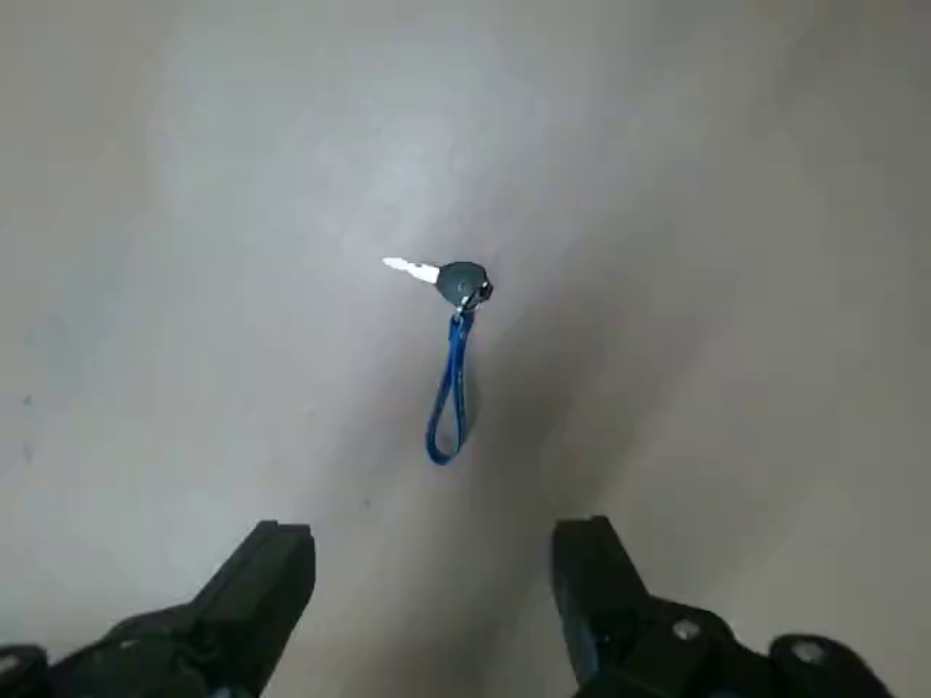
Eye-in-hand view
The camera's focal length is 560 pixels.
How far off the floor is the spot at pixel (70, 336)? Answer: 0.000 m
